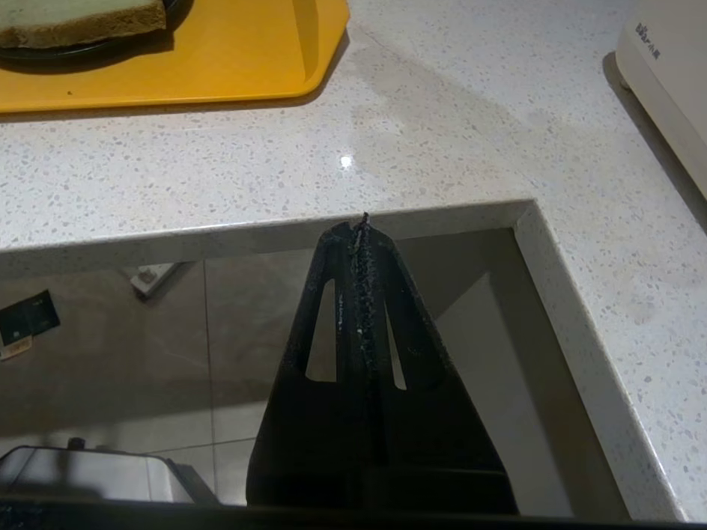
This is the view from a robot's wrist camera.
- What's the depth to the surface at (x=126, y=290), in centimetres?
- Estimated at 108.4 cm.
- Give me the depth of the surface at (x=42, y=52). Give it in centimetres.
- About 33.0 cm.
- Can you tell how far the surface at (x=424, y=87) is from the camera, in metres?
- 0.381 m, roughly.
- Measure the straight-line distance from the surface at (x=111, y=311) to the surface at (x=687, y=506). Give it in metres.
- About 1.068 m, straight-line.
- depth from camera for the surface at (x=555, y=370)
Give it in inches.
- 15.1 in.
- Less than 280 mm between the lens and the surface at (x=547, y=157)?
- no
